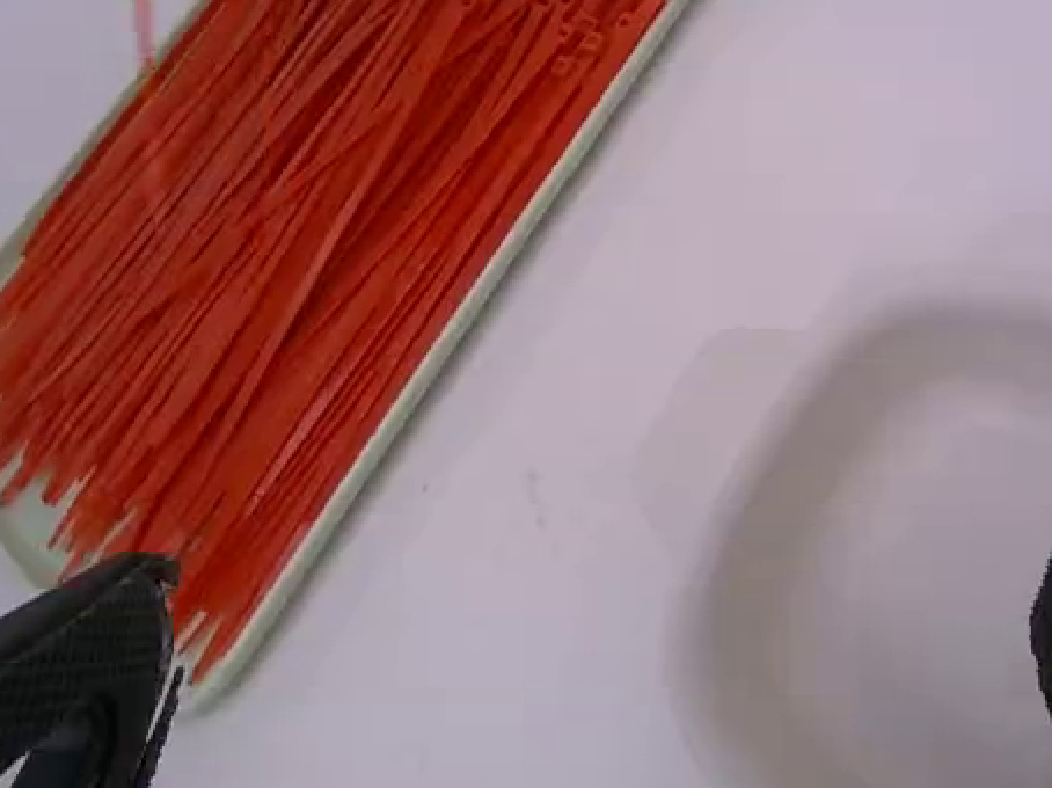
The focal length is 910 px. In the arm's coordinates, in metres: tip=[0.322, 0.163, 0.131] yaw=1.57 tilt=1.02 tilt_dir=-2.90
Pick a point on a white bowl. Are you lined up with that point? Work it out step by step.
White bowl: at (1016, 485)
Where the gripper would land, going straight down: (853, 706)
Error right in the image ≈ 0.049 m
Error up in the image ≈ 0.050 m
Image right, in the arm's axes = (cos(yaw), sin(yaw)) = (cos(1.57), sin(1.57)) = (0.001, 1.000)
Image up, in the arm's axes = (-sin(yaw), cos(yaw)) = (-1.000, 0.001)
Move = error right × image right + error up × image up = 0.049 × (0.001, 1.000) + 0.050 × (-1.000, 0.001) = (-0.050, 0.049) m
Goal = tip + move = (0.322, 0.163) + (-0.050, 0.049) = (0.272, 0.212) m
Length of the move = √((-0.050)² + 0.049²) = 0.070 m
Lined up (within 0.02 m)? 0.070 ≥ 0.02, so no
